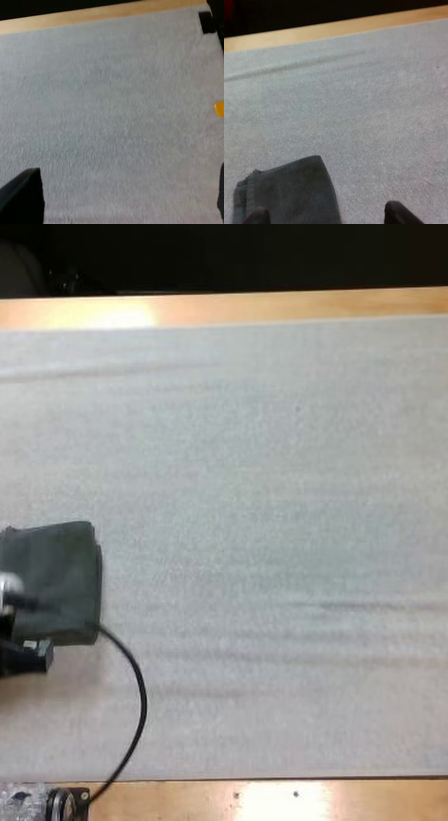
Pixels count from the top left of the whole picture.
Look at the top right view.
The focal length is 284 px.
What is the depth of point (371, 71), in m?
0.507
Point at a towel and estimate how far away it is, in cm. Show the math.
Location: (291, 188)
Edges: (234, 189), (334, 189)
Size in the image = 334 − 234 = 100 px
Actual size ≈ 14.3 cm
Depth = focal length × actual size ÷ size in the image = 284 × 14.3 ÷ 100 = 40.6 cm
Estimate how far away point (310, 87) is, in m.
0.501
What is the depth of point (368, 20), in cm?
54.7
